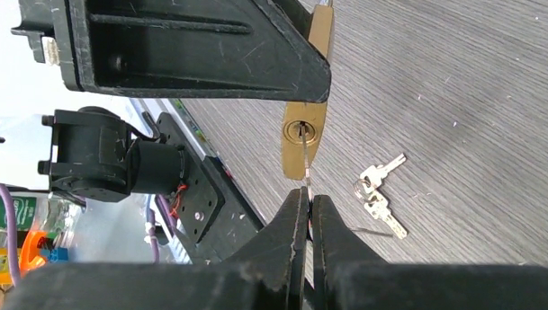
(1) distance camera the point at [354, 64]
Solution: I'd estimate 32.1 cm.
(2) Which is at less depth: the point at [406, 46] or the point at [502, 200]?
Solution: The point at [502, 200] is nearer the lens.
(3) Please identify which of the point at [424, 234] and the point at [223, 181] is nearest the camera.
Solution: Closer: the point at [424, 234]
(4) Say how far the point at [391, 169] is from the point at [406, 46].
Solution: Around 9.4 cm.
(5) Which is the more distant of the point at [274, 150] and the point at [391, 169]?
Solution: The point at [274, 150] is further away.
